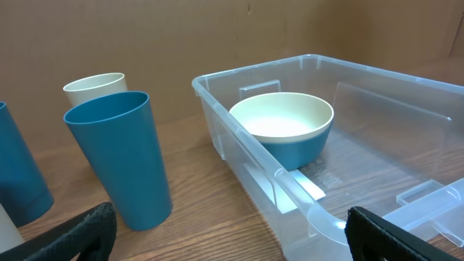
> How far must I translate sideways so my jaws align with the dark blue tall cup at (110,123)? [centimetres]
11.9 left
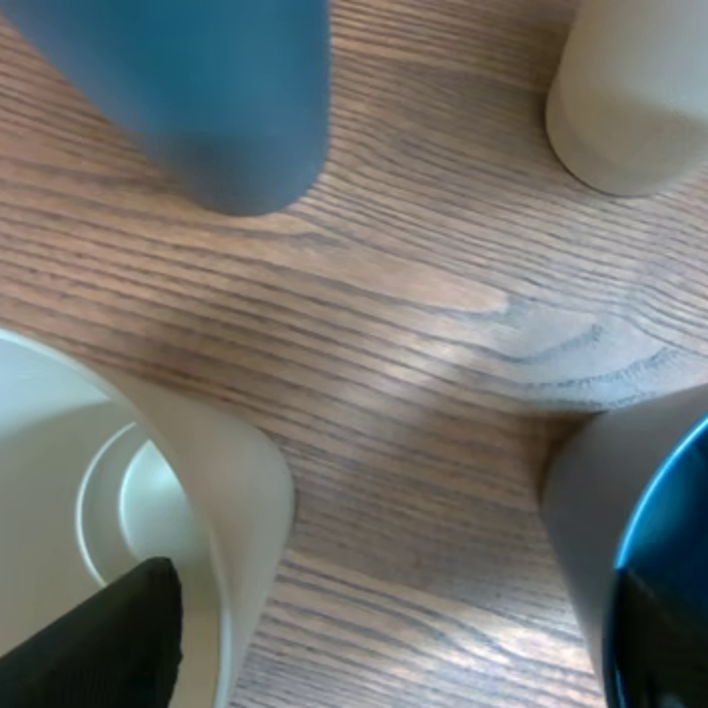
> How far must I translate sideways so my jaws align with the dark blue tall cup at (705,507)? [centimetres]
10.6 right
